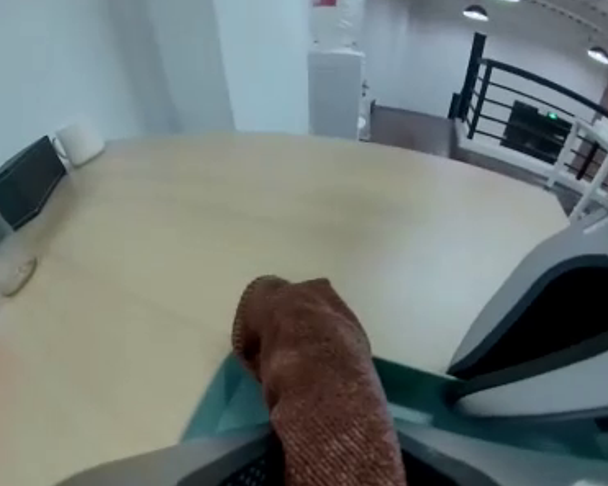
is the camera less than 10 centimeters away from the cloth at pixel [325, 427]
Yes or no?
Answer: Yes
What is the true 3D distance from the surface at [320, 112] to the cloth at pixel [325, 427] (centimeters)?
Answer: About 156.3 centimeters, straight-line.
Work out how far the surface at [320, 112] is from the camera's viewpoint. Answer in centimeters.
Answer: That's 139.5 centimeters.
